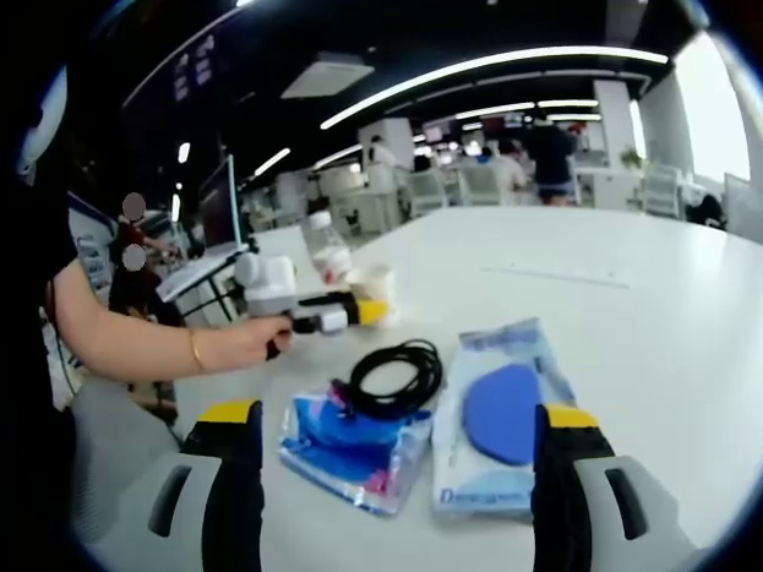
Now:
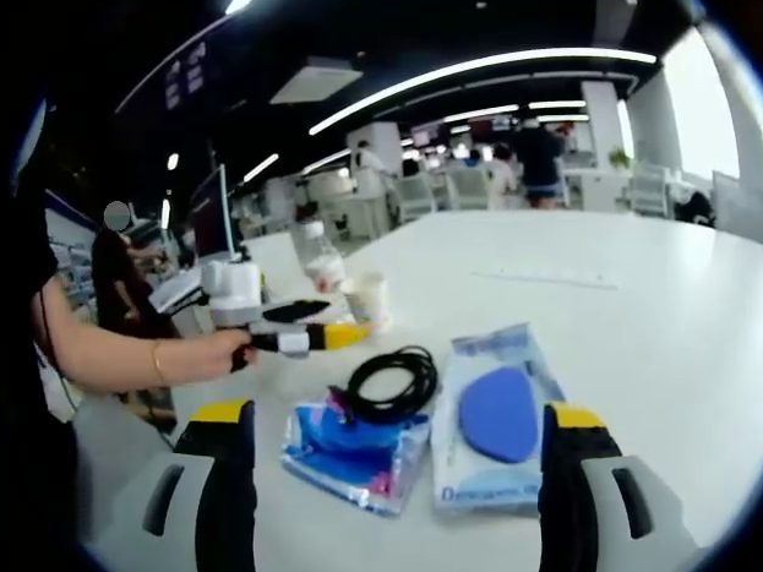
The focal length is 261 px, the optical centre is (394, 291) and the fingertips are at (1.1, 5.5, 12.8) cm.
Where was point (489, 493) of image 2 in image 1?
[491, 497]
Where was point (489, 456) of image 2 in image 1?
[492, 457]
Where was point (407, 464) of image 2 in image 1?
[406, 463]
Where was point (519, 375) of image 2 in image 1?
[528, 372]
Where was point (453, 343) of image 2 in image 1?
[461, 337]
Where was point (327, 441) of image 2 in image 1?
[326, 436]
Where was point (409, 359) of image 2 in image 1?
[414, 353]
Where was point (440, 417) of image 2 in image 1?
[443, 413]
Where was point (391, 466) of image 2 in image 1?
[389, 463]
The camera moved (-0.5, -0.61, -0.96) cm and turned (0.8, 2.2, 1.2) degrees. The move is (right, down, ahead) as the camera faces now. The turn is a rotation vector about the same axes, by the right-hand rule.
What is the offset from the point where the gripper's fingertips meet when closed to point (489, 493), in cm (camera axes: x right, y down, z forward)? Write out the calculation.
In image 1: (491, 497)
Lens distortion: too large to triangulate
Depth by eye ≈ 13.4 cm
Right of the camera ≈ 6.7 cm
Down from the camera ≈ 14.3 cm
Offset = (right, down, depth) - fingertips = (6.7, 14.3, 13.4) - (1.1, 5.5, 12.8) = (5.6, 8.8, 0.6) cm
Between the fingers? no
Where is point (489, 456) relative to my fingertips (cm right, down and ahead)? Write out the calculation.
In image 1: (492, 457)
Lens distortion: too large to triangulate
Depth by eye ≈ 17.4 cm
Right of the camera ≈ 7.9 cm
Down from the camera ≈ 13.6 cm
Offset = (right, down, depth) - fingertips = (7.9, 13.6, 17.4) - (1.1, 5.5, 12.8) = (6.8, 8.1, 4.6) cm
Between the fingers? no
